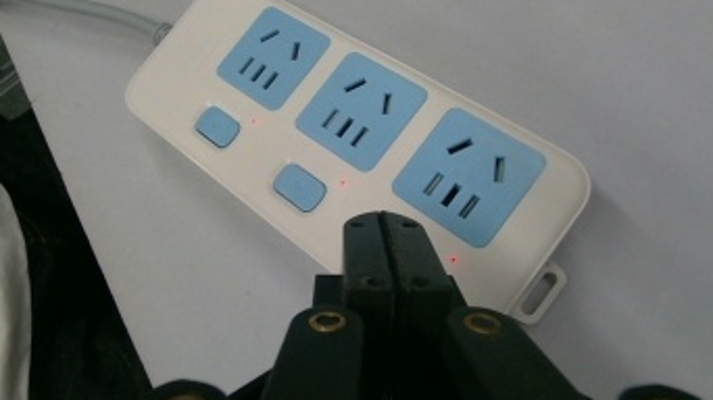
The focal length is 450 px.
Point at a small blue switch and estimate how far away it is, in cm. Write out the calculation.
Position in the image: (299, 186)
Opposite edges: (289, 201), (310, 173)
Apparent size = √((310 − 289)² + (201 − 173)²) = 35 px
Actual size ≈ 1.2 cm
Depth = focal length × actual size ÷ apparent size = 450 × 1.2 ÷ 35 = 15.4 cm
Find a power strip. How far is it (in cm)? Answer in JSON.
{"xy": [326, 132], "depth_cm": 15.2}
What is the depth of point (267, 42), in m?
0.169
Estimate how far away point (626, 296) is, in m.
0.141
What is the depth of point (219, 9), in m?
0.181
